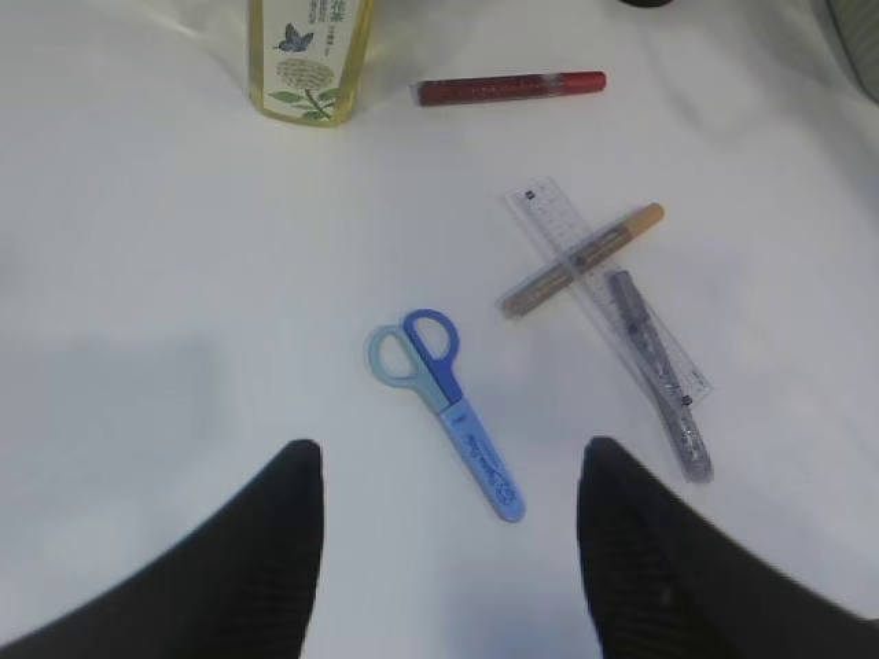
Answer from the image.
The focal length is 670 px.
Suppose the planner mirrors the frame horizontally. Which side, left or right, holds the bottle seen at (306, 41)?
Answer: right
If this photo were placed immediately to the right of another photo, would the bottle seen at (306, 41) be closer to the join than to this photo's outer edge?
Answer: yes
